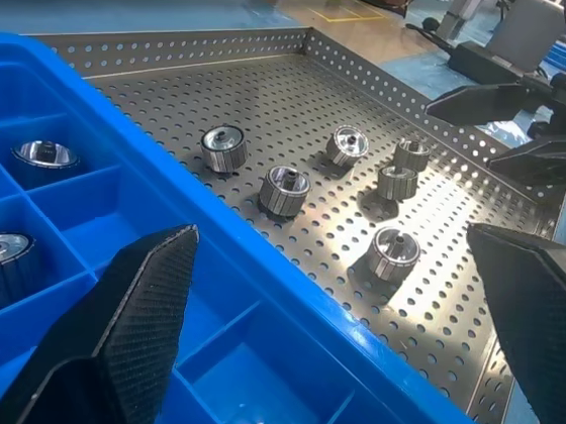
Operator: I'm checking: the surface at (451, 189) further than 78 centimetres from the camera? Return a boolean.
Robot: false
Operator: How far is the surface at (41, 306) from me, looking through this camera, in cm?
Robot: 15.9 centimetres
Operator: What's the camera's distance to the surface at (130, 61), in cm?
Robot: 38.3 centimetres
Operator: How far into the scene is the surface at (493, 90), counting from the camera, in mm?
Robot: 262 millimetres
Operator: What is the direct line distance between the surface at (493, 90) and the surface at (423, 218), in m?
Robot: 0.138 metres
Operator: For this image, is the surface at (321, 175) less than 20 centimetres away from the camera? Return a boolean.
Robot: false
